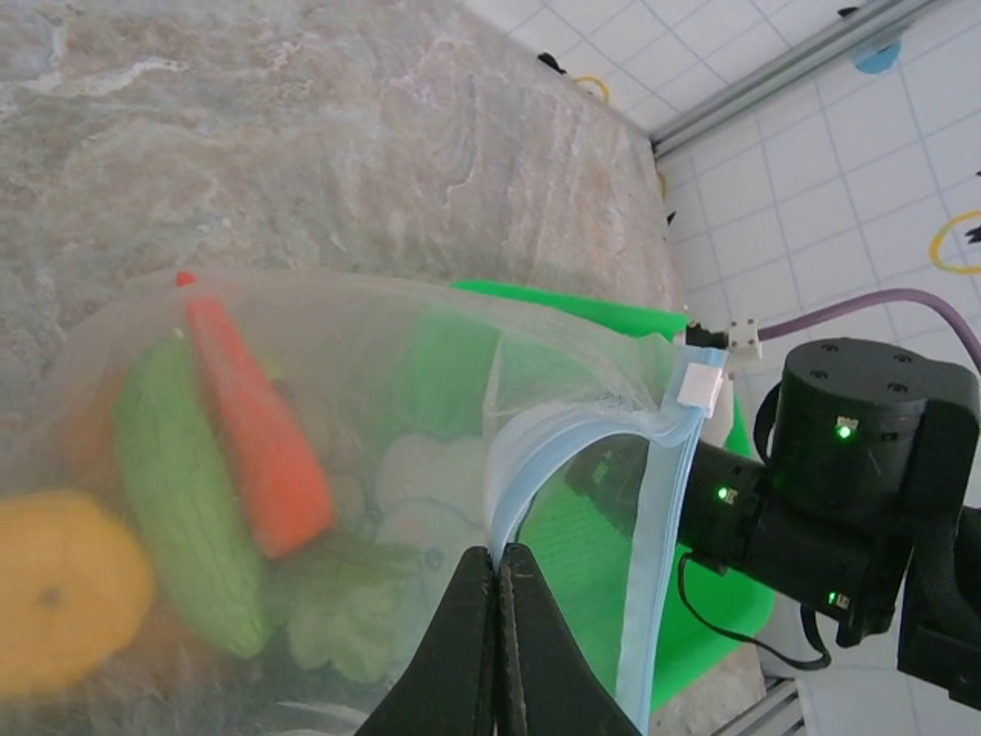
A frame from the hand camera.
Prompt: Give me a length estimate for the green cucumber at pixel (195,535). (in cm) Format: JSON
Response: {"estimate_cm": 14.1}

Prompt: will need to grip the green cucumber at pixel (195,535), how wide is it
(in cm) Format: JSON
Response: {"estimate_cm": 4.0}

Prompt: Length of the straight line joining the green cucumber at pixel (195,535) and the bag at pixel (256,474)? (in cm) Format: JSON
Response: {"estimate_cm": 3.4}

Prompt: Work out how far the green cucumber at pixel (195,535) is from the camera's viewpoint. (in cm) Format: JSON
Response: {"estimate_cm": 24.9}

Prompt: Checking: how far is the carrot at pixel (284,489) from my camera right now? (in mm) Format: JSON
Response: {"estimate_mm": 263}

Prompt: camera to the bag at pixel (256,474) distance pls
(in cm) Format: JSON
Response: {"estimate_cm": 26.1}

